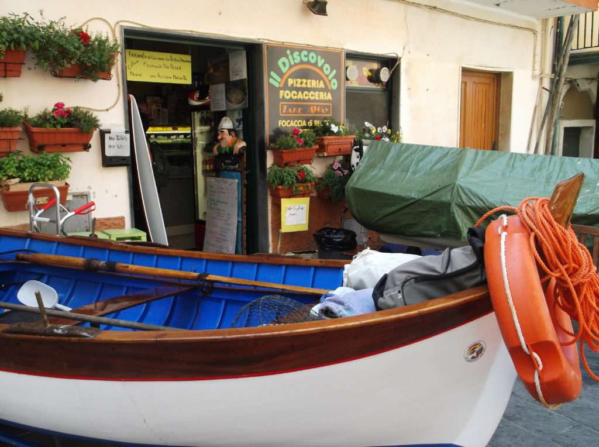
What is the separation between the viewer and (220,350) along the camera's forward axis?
2.58 meters

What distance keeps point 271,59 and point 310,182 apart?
58.8 inches

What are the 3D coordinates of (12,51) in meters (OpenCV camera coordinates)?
(-2.35, -1.40, 4.81)

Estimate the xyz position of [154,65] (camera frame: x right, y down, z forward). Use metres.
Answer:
(-1.58, -1.72, 6.43)

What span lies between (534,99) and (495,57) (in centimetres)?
132

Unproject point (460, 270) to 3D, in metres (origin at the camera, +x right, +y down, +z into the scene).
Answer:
(0.74, 0.21, 2.71)

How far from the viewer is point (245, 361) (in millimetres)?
2590

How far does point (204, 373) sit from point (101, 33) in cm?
409

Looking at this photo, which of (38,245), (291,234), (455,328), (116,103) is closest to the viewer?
(455,328)

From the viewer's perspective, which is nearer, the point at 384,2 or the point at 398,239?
the point at 398,239

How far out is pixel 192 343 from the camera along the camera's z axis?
8.50 ft

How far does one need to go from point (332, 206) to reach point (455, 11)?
3.68 meters

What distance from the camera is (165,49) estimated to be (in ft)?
25.8

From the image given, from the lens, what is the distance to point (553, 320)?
256cm

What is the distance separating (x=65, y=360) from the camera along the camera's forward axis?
282cm

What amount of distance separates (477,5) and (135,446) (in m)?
8.30

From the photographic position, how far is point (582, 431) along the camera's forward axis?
3658mm

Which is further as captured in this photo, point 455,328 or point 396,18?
point 396,18

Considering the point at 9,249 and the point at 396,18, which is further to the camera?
the point at 396,18

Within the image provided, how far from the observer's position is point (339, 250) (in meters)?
6.69

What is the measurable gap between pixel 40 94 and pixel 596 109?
34.1 feet

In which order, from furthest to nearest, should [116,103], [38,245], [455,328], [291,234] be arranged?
[291,234] → [116,103] → [38,245] → [455,328]

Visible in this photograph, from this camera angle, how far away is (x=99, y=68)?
529 centimetres
